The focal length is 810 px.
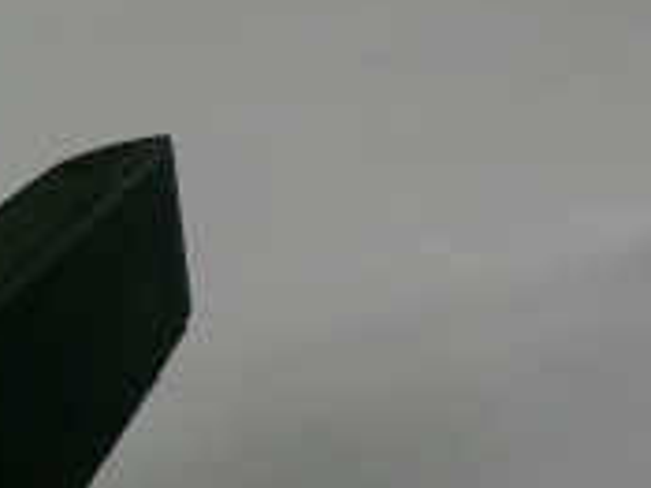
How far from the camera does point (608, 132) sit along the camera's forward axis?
8.99 inches

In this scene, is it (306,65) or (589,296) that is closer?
(589,296)

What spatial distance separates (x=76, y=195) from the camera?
86 millimetres

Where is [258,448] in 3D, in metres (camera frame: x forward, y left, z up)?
(0.179, 0.013, -0.042)

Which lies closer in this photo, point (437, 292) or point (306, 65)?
point (437, 292)

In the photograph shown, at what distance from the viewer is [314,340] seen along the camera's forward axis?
0.632 ft

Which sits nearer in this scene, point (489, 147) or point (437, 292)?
point (437, 292)

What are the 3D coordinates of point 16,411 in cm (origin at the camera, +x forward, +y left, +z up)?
(7.5, 2.5, -1.4)

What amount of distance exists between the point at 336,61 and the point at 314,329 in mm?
94

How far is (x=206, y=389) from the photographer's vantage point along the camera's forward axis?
0.187 meters

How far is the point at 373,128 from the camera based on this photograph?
232 millimetres

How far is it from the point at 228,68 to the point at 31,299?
18.2 cm

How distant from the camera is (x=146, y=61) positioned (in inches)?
9.89

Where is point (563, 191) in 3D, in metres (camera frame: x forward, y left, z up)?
(0.216, -0.065, 0.014)

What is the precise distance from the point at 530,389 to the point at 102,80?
0.150 m

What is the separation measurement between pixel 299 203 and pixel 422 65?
6.6 centimetres

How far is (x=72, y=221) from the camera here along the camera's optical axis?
0.266 ft

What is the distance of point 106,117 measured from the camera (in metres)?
0.237

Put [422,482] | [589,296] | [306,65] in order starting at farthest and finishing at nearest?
1. [306,65]
2. [589,296]
3. [422,482]

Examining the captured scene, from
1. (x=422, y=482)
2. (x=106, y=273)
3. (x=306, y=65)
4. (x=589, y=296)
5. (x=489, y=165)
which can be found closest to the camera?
(x=106, y=273)

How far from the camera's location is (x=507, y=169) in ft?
0.726

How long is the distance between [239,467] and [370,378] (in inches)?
1.28
